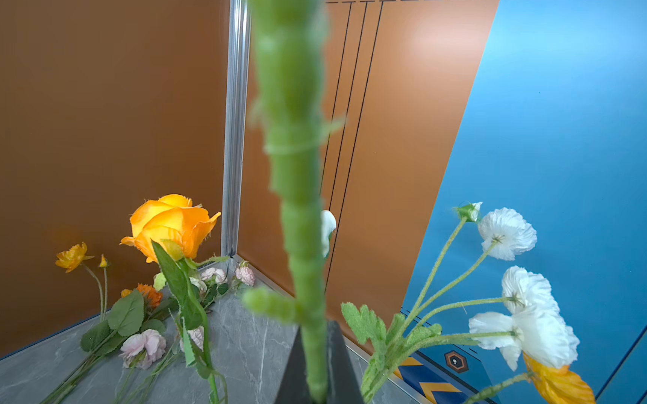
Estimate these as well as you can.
Operator: Could you estimate how far the spot at (179,257) is from the camera, in inches? Digits only.
Robot: 8.7
Operator: Could you estimate how far the spot at (102,334) is from the camera, in inches? Digits only.
Robot: 21.4
Operator: Could you estimate how far the spot at (153,325) is from the camera, in inches? Digits only.
Robot: 23.5
Operator: Could you estimate how far the spot at (40,51) is from the camera, in inches? Digits only.
Robot: 17.1
Operator: Could you estimate how far the spot at (572,127) is from the camera, in inches? Digits only.
Robot: 14.9
Operator: Could you estimate how far the spot at (100,184) is from the camera, in inches? Digits only.
Robot: 22.6
